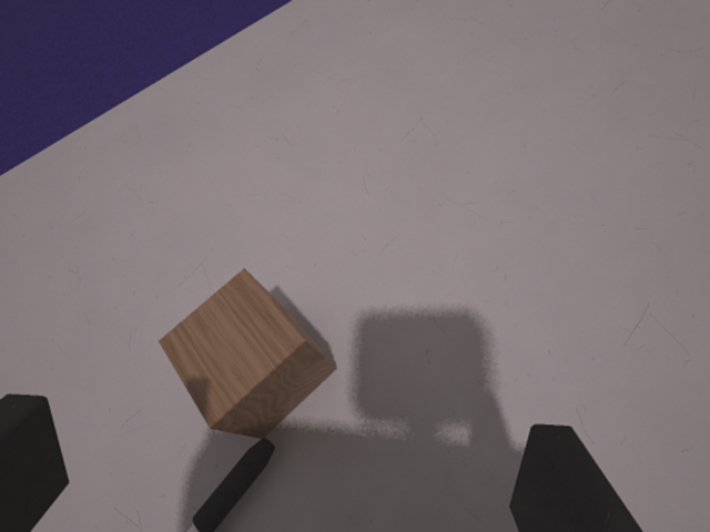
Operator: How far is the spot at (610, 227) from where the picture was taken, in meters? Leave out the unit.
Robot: 0.179
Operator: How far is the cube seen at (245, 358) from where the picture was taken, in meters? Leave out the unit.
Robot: 0.142
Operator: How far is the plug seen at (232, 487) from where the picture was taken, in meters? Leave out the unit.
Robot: 0.155
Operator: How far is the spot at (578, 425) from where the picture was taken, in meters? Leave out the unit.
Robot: 0.147
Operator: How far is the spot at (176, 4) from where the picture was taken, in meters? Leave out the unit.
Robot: 1.904
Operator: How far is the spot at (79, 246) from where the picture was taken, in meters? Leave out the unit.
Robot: 0.251
